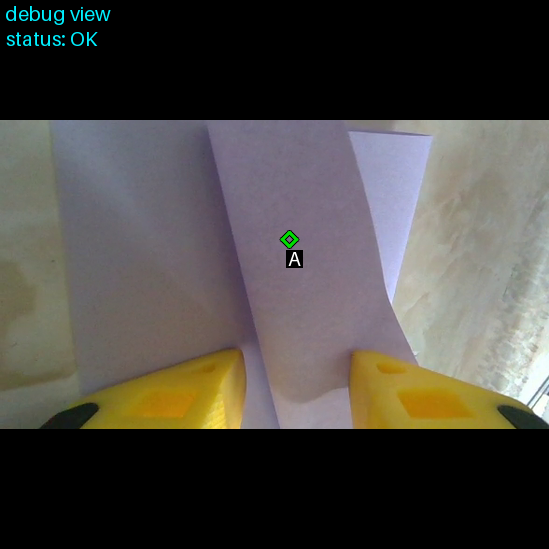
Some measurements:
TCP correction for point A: 0.1 inches left, 1.5 inches up.
